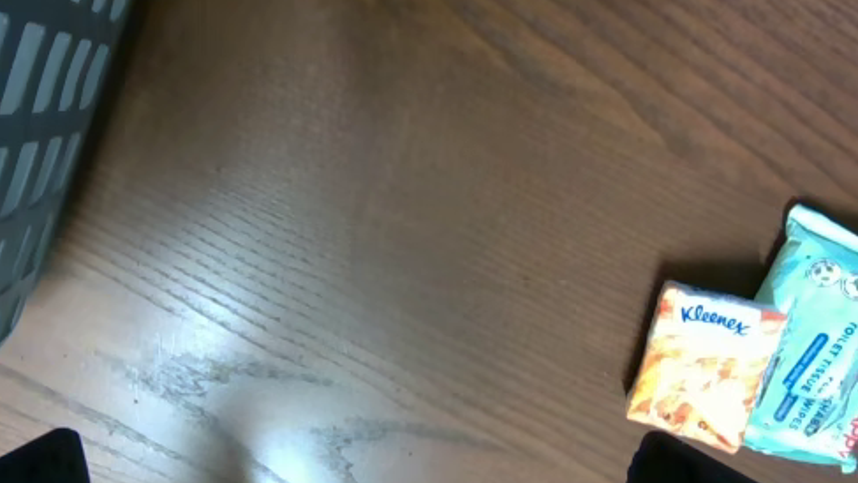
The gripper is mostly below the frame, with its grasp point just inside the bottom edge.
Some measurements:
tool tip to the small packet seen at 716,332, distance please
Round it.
0.26 meters.

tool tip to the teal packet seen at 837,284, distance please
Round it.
0.31 meters.

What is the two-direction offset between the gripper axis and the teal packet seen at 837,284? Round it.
Right by 0.24 meters / down by 0.06 meters.

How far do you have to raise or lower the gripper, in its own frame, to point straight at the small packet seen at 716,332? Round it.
Down by 0.08 meters.

